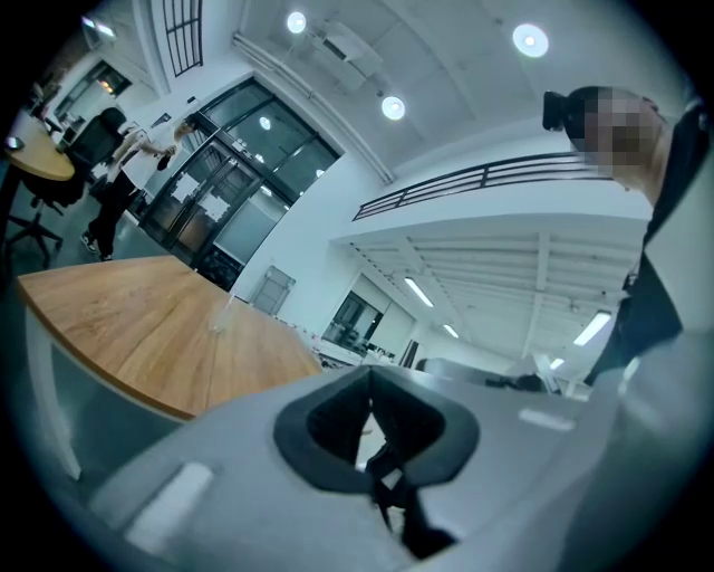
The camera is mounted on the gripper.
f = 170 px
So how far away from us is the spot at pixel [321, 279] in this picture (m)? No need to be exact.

3.6 meters

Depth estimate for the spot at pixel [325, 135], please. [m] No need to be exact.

3.2 meters

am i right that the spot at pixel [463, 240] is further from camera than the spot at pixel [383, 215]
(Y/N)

N

